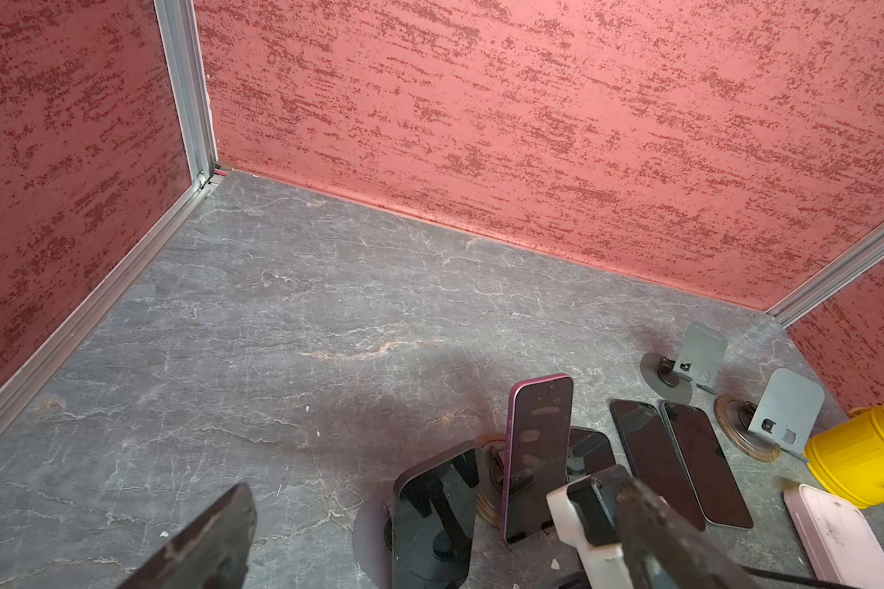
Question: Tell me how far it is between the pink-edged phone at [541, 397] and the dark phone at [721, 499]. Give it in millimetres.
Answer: Somewhere around 321 mm.

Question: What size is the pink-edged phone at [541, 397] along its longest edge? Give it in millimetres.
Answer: I make the pink-edged phone at [541, 397] about 149 mm.

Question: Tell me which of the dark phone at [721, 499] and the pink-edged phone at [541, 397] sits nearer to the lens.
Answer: The closer one is the pink-edged phone.

